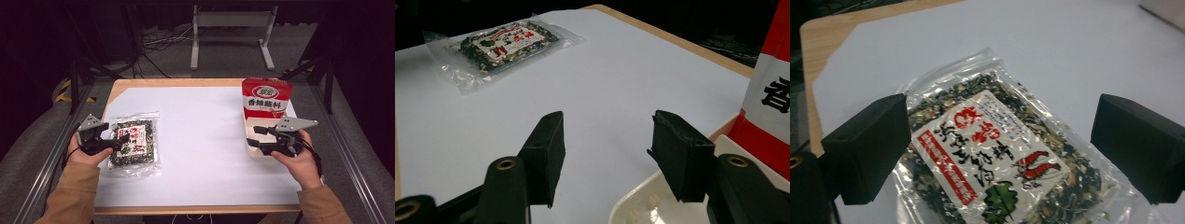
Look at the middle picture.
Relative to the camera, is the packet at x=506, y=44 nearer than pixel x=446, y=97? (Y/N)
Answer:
N.
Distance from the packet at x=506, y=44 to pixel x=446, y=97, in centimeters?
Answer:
16.1 cm.
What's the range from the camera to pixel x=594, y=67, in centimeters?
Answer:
38.2 cm.
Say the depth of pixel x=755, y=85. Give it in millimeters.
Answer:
185 mm.
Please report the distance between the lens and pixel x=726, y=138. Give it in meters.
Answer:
0.182 m.
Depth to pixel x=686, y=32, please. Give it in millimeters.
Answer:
1541 mm.
